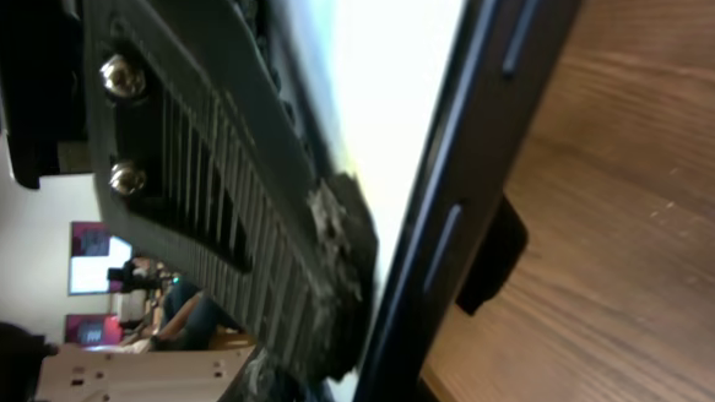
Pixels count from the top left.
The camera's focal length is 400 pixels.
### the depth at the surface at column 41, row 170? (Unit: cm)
9.5 centimetres

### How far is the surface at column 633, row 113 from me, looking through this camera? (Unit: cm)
29.2 centimetres

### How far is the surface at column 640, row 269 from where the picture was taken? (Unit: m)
0.282 metres

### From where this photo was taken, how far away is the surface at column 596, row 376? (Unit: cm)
30.0 centimetres

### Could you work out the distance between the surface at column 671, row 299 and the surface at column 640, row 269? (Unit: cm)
2.5 centimetres

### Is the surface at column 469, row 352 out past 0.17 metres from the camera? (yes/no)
yes

